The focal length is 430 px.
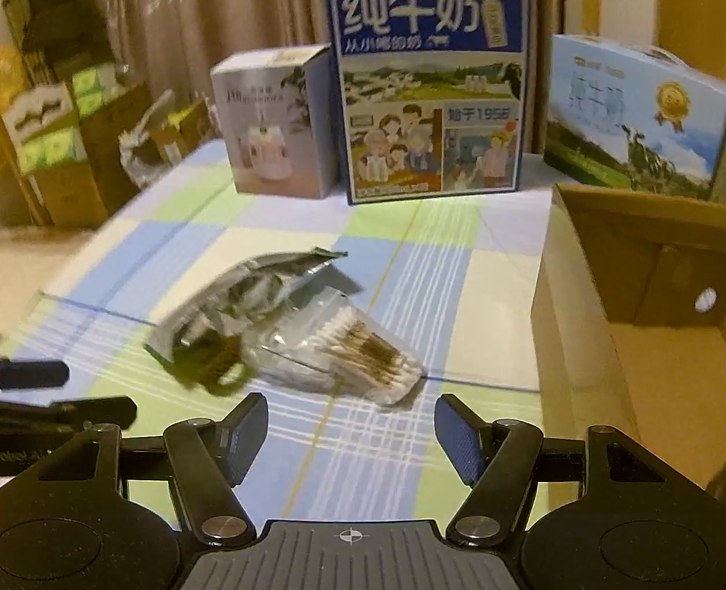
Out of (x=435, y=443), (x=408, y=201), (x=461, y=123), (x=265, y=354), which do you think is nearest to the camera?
(x=435, y=443)

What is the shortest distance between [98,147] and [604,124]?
1220mm

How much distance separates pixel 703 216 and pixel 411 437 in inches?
11.25

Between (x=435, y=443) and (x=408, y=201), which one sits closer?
(x=435, y=443)

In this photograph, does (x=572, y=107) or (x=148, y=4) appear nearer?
(x=572, y=107)

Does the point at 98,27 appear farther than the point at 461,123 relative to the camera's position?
Yes

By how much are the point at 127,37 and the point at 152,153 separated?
0.931 m

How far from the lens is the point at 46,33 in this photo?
117.8 cm

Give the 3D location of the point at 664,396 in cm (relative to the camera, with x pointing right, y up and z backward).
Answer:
(24.4, -8.1, -28.1)

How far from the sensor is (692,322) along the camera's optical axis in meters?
0.325

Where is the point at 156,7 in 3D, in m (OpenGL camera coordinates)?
(-0.838, 1.190, -1.340)

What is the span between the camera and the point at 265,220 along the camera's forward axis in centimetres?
52.1

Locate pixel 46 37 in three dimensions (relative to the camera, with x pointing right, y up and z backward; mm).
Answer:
(-1293, 1071, -1185)

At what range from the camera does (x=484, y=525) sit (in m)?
0.058

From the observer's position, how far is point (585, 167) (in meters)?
0.533

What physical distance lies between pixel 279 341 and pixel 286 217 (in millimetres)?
249

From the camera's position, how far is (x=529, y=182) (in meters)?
0.558

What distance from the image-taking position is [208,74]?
1506mm

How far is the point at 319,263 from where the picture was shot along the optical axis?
37.8 cm

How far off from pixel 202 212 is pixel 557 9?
4.065 feet

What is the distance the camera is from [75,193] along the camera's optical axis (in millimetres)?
1051

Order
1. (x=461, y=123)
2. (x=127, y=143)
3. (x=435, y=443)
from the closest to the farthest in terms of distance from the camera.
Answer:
(x=435, y=443), (x=461, y=123), (x=127, y=143)

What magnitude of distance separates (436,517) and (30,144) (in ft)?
4.457
